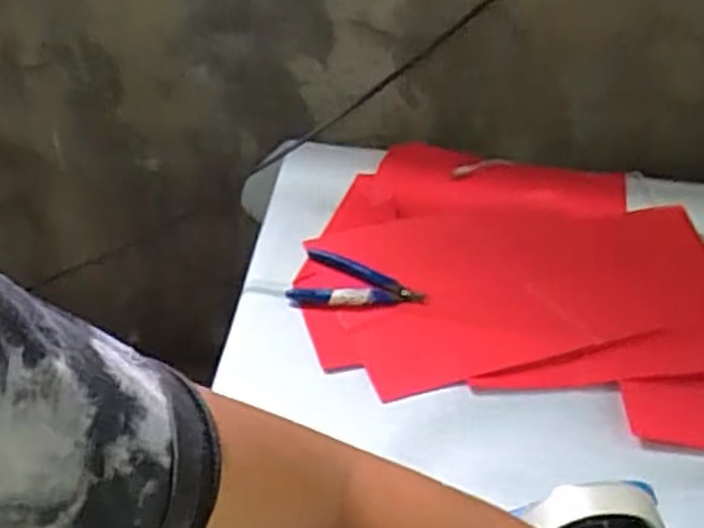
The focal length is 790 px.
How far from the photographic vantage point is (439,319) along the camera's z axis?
2.323ft

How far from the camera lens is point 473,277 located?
2.430 ft

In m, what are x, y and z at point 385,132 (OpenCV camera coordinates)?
(0.046, -0.178, 1.073)

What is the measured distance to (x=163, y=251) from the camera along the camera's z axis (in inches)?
46.23

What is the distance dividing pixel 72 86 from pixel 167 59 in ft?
0.492

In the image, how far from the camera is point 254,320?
2.290 ft

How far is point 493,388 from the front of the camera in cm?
65.4

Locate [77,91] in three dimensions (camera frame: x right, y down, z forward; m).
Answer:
(-0.359, -0.225, 1.042)

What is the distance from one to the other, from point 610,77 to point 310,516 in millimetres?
800

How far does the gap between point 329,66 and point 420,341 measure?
43.3 centimetres

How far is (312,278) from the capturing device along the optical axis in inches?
29.07

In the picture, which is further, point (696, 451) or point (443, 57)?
point (443, 57)

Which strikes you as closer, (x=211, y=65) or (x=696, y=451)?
(x=696, y=451)

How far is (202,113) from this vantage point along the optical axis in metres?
1.006

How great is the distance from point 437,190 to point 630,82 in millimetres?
294

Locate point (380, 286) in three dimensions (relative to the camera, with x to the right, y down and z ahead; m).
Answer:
(0.027, 0.021, 0.733)

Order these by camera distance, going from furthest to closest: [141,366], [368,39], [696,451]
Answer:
[368,39]
[696,451]
[141,366]

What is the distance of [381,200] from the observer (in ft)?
2.695

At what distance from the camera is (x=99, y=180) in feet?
3.683

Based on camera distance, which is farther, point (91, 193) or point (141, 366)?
point (91, 193)

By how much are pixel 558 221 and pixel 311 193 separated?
0.261 metres

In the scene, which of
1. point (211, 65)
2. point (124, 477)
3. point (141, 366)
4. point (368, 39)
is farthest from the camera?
point (211, 65)

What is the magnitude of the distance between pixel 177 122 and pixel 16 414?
2.804 ft
